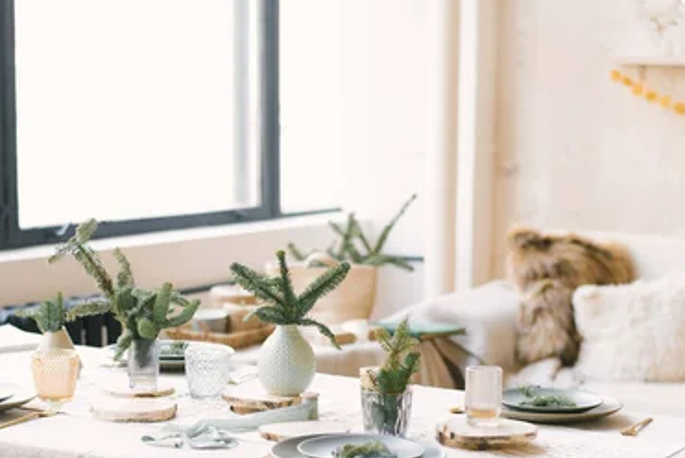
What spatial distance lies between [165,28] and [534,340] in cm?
187

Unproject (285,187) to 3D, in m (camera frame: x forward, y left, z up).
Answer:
(6.38, 0.25, 0.18)

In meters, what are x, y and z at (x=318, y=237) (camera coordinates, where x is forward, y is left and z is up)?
(6.13, 0.10, -0.03)

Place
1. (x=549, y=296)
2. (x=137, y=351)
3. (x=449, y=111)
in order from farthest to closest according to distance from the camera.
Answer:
1. (x=449, y=111)
2. (x=549, y=296)
3. (x=137, y=351)

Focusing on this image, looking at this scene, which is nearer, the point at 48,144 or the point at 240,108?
the point at 48,144

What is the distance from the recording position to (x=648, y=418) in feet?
9.30

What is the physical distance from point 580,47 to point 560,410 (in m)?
3.22

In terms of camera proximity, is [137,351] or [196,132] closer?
[137,351]

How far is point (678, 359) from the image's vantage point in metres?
4.77

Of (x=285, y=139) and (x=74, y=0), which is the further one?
(x=285, y=139)

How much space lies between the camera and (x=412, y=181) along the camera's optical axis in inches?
247

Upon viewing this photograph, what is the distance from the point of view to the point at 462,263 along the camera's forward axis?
5.93 metres

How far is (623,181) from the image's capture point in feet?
18.8

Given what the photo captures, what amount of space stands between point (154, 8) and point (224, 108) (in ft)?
1.97

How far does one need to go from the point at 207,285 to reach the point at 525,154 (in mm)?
1415

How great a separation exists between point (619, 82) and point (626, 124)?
0.16 metres

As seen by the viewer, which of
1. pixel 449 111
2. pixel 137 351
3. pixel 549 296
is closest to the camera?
pixel 137 351

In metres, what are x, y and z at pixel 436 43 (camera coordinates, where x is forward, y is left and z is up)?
(5.86, -0.37, 0.74)

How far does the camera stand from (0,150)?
4.75 metres

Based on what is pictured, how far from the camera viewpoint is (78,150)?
17.0ft

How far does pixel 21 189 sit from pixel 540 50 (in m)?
2.16

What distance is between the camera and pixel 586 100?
5756 millimetres

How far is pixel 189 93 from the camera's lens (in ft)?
18.9
